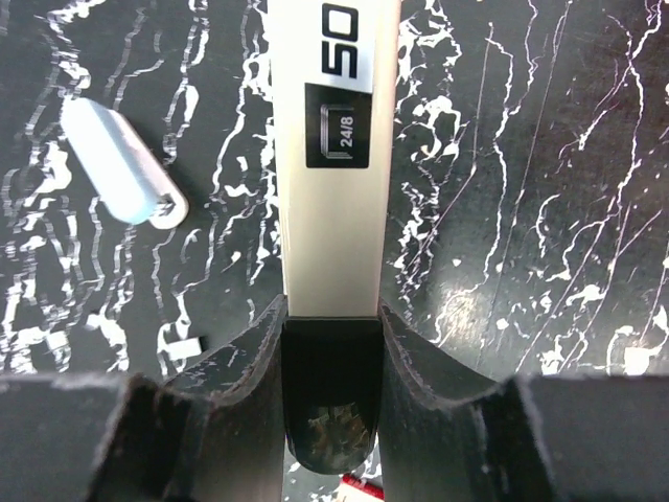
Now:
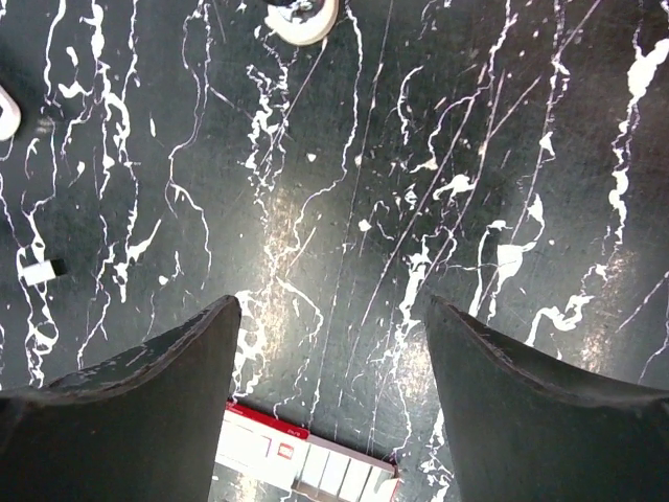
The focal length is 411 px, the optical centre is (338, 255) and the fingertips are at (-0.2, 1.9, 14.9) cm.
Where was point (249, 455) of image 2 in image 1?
out of view
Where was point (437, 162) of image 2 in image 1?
[570, 274]
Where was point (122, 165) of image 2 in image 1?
[276, 257]
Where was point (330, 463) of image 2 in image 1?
out of view
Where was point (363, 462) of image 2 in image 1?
out of view
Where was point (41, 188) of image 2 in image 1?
[194, 272]
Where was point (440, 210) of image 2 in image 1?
[572, 315]
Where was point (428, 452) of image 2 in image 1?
out of view
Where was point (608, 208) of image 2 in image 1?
out of view
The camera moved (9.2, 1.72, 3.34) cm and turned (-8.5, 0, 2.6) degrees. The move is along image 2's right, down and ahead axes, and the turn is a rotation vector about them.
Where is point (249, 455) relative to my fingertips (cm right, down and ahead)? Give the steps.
Same point in image 1: out of view, so can't triangulate
Depth by eye ≈ 26.0 cm
Right of the camera ≈ -5.7 cm
Down from the camera ≈ 12.8 cm
From the fingertips = (right, down, depth) − fingertips = (-5.7, 12.8, 26.0) − (-0.2, 1.9, 14.9) = (-5.5, 10.9, 11.1) cm
Between the fingers? no
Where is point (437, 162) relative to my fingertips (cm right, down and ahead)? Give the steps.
Same point in image 1: (570, 274)
Lens distortion: small
Corrected for the turn = (570, 274) rotated by (8.5, 0, -2.6) degrees = (571, 202)
Disparity in x = 571 − 437 = 134 px
Pixels from centre = 571 − 338 = 233 px
Depth = (focal length × move right − pixels from centre × move ahead) / disparity = (411 × 9.2 − 233 × 3.34) / 134 = (3781.2 − 778.22) / 134 = 3002.98 / 134 = 22.4 cm
Right of the camera = (x − centre x) × depth / focal length = (437 − 338) × 22.4 / 411 = 5.4 cm
Down from the camera = (y − centre y) × depth / focal length = (162 − 255) × 22.4 / 411 = -5.1 cm
From the fingertips = (right, down, depth) − fingertips = (5.4, -5.1, 22.4) − (-0.2, 1.9, 14.9) = (5.6, -7.0, 7.5) cm
Between the fingers? no
